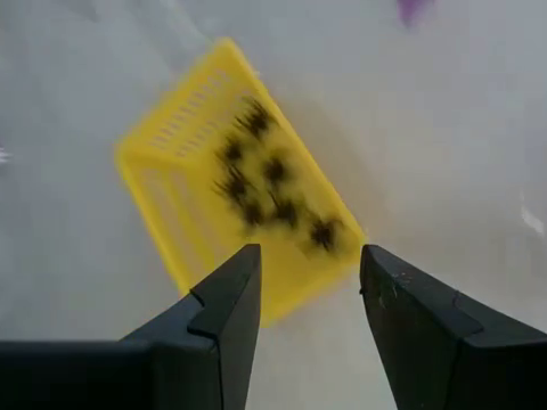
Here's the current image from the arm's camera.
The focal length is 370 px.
Operator: The black spider near [324, 227] is to the right of the end effector, true? (Y/N)
Robot: Y.
Operator: The black spider near [324, 227]: how far in front of the fingers, along the direction the hand points, in centimeters? Round it.
Robot: 12
Operator: How big is the sideways gap from the hand to the yellow basket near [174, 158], and which way, in centimeters? Round it. Count left as positive.
Robot: +9
Operator: Tell me whether the jaws would still fall short of the yellow basket once pushed 10 centimeters along their axis. (Y/N)
Robot: Y.
